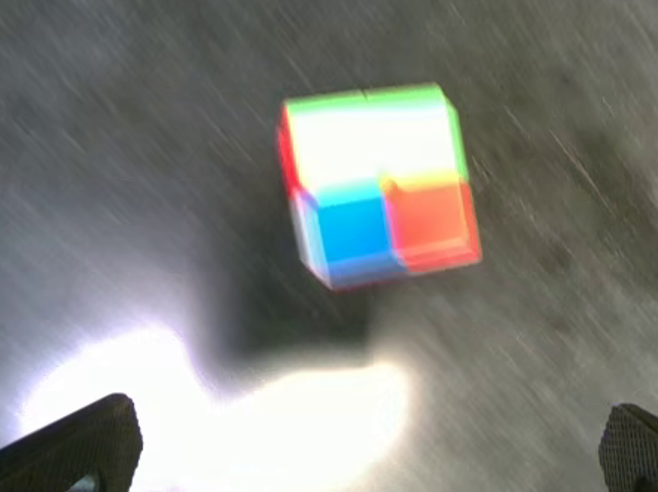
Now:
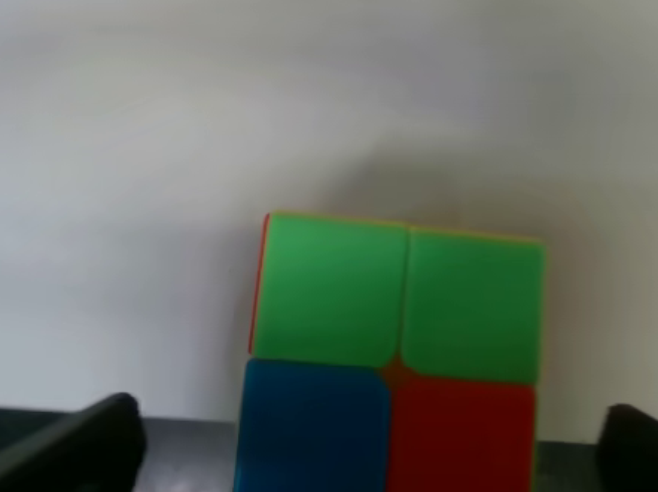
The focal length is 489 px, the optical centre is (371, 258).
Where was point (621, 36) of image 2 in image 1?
out of view
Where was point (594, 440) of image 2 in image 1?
on the gripper
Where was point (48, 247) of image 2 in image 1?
out of view
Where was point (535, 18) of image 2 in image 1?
out of view
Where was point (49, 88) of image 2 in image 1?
out of view
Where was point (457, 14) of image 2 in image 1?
out of view
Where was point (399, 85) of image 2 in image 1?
out of view
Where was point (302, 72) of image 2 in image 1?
out of view
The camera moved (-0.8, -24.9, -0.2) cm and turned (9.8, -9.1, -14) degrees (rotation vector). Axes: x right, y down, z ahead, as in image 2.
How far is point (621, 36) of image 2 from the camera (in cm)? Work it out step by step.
Same point in image 1: out of view, so can't triangulate
Depth by eye ≈ 15.0 cm
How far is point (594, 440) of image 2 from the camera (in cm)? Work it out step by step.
Same point in image 1: it moves with the camera, so can't triangulate
Depth by eye ≈ 13.8 cm
